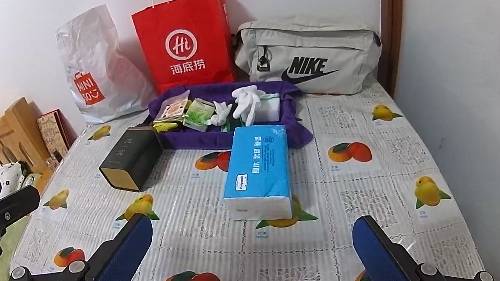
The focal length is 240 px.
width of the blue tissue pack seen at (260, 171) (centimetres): 8.8
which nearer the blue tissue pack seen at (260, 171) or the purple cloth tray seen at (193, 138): blue tissue pack
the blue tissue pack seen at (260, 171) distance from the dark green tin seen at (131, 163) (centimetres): 23.1
